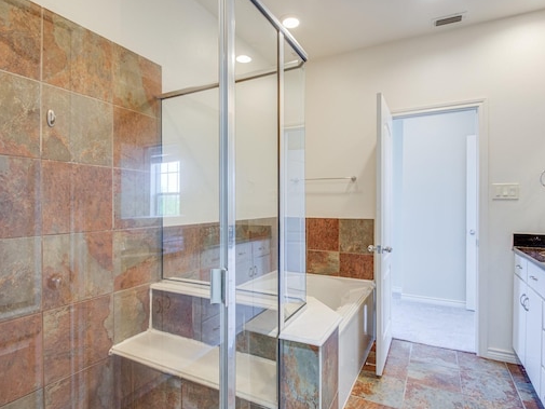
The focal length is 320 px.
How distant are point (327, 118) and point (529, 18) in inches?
65.9

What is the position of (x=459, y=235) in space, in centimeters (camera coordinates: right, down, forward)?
(221, 37, 375)

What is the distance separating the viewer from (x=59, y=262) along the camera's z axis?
1497 mm

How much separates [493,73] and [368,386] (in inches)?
100

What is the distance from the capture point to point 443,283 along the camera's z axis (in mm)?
3856

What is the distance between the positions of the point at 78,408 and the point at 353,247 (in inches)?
88.8

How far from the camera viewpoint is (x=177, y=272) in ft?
6.68

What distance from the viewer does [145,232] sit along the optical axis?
193cm

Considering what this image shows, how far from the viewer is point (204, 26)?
200 cm

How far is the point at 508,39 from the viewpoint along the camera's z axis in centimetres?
243

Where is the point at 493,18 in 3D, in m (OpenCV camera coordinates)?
(1.73, -1.45, 2.44)

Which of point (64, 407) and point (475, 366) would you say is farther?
point (475, 366)

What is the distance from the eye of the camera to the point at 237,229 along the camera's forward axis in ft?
4.83

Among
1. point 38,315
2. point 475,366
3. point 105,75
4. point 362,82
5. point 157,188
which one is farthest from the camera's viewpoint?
point 362,82

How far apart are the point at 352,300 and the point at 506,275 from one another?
1219 millimetres

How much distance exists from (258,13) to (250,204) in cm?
96

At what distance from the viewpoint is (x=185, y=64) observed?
207 centimetres

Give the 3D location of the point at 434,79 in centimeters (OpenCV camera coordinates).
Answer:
(138, -107, 267)

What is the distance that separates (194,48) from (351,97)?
5.09 ft

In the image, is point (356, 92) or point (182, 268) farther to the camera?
point (356, 92)

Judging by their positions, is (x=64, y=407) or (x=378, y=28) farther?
(x=378, y=28)

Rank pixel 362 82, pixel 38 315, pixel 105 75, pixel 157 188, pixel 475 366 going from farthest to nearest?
pixel 362 82, pixel 475 366, pixel 157 188, pixel 105 75, pixel 38 315

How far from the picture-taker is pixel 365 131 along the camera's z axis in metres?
2.92
